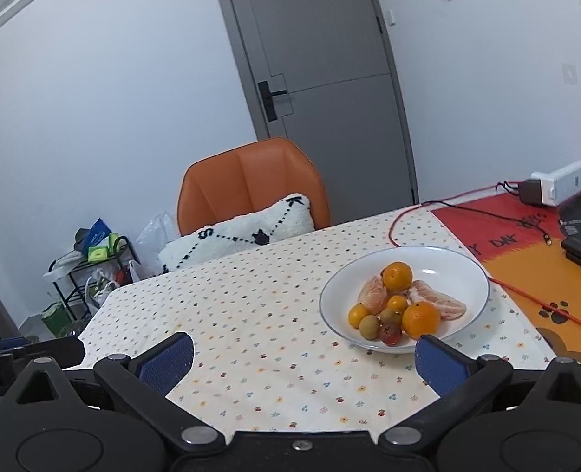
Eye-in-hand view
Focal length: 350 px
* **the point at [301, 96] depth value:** 188.4 centimeters
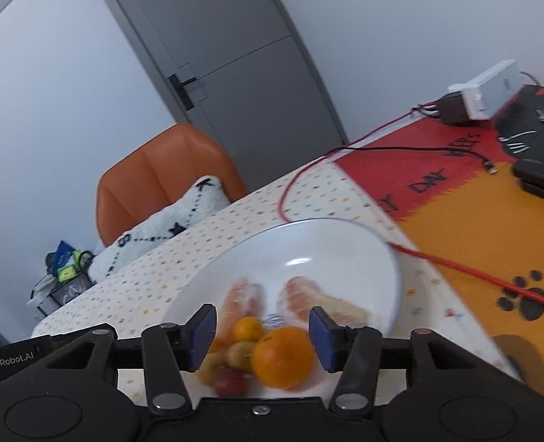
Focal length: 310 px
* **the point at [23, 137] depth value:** 153.0 centimeters
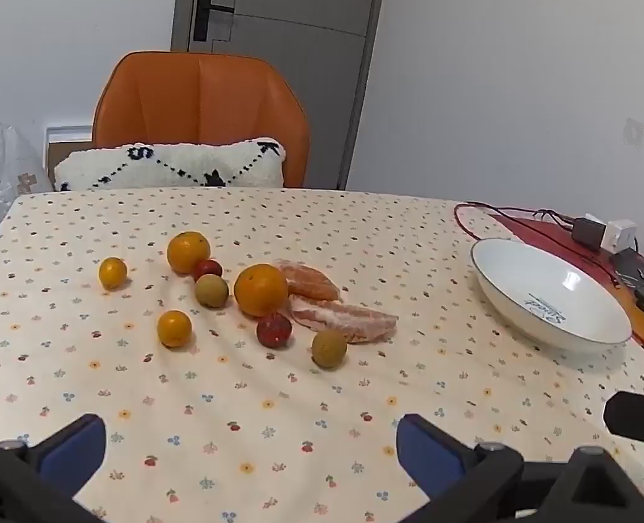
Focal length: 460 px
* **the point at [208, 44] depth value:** 171.7 centimeters
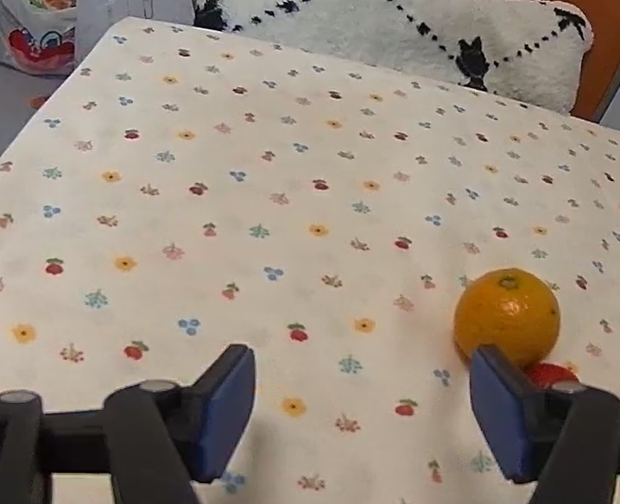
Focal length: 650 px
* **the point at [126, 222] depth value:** 24.2 centimeters
